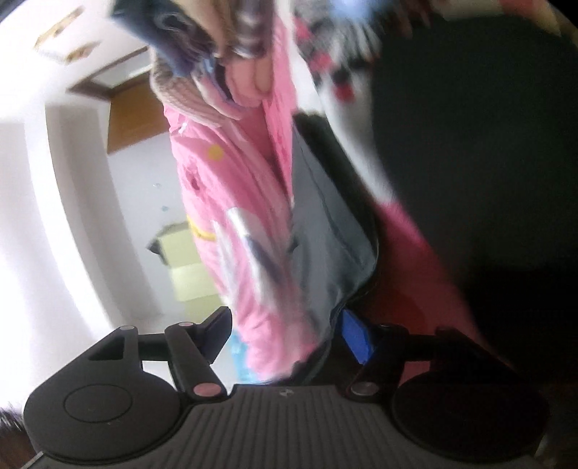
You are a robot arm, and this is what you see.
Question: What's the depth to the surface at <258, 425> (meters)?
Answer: About 0.044m.

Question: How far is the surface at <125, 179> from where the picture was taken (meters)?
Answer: About 2.477m.

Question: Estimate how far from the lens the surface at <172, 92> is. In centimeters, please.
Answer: About 36.2cm.

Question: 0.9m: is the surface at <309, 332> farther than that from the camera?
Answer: No.

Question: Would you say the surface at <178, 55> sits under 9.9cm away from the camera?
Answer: No.

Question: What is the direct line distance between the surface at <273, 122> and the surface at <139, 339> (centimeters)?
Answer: About 63.3cm.

